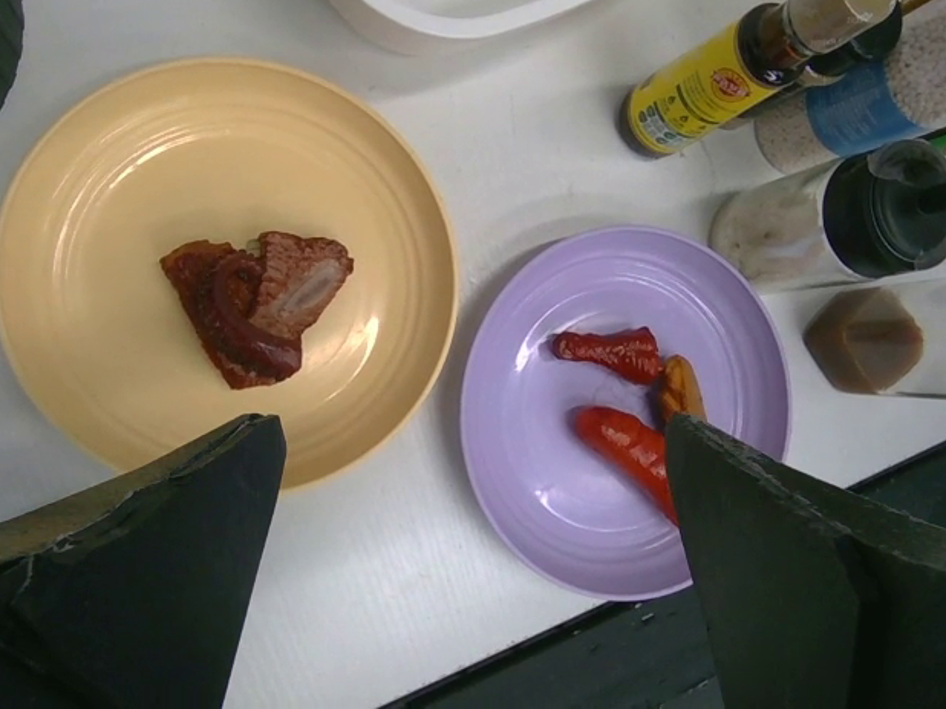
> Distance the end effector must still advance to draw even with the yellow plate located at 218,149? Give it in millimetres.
Something like 192 mm.
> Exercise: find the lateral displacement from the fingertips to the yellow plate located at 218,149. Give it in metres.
Looks like 0.123 m left.
